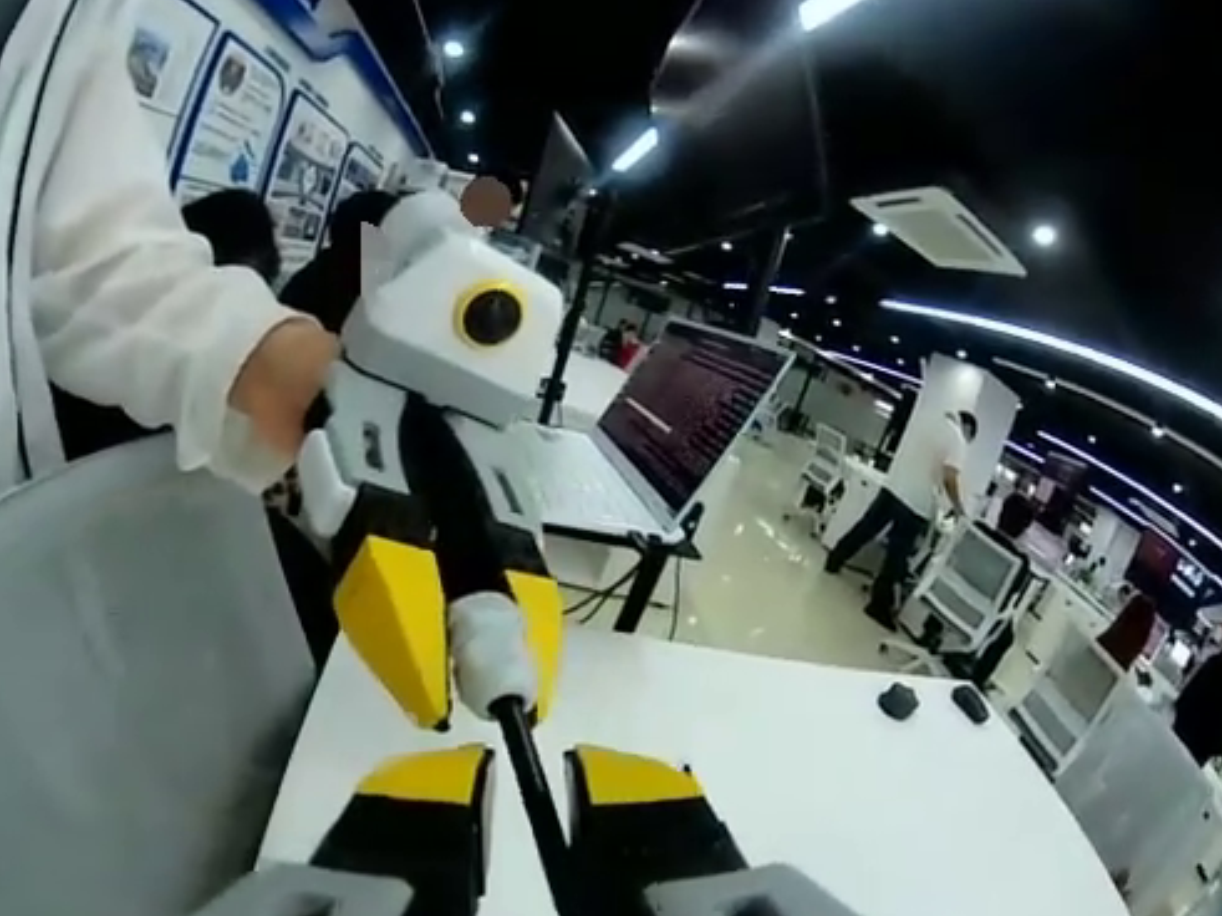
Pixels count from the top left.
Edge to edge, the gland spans 1.9 centimeters.
